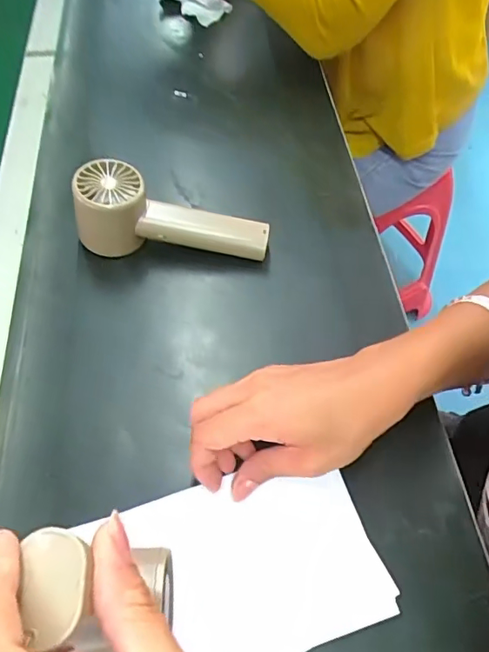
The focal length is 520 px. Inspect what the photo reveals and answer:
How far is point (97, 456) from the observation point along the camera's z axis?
338mm

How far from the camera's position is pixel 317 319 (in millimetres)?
417

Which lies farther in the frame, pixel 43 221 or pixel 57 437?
pixel 43 221

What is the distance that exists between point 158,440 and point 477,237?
1398mm

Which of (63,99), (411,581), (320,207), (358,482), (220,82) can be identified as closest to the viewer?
(411,581)

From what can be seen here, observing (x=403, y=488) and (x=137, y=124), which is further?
(x=137, y=124)

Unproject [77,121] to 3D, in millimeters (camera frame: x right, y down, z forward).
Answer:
(-179, -220, 554)

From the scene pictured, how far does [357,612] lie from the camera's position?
0.296 meters

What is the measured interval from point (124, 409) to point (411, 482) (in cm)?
20.2

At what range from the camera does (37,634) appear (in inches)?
5.82

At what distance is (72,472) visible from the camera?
33.0cm

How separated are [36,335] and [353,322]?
0.249m

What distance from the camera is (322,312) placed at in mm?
419

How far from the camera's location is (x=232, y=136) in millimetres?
551

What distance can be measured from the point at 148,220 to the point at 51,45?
33.2cm

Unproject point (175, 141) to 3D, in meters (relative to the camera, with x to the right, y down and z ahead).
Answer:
(-0.076, -0.203, 0.568)

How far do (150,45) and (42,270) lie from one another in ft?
1.205

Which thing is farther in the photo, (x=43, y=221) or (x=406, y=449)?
(x=43, y=221)

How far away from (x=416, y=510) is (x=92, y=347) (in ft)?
0.843

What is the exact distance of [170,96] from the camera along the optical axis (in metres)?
0.575

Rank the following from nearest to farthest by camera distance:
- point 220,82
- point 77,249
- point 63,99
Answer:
point 77,249
point 63,99
point 220,82

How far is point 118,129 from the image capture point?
22.70 inches

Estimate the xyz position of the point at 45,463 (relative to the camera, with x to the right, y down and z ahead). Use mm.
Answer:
(-128, 89, 333)
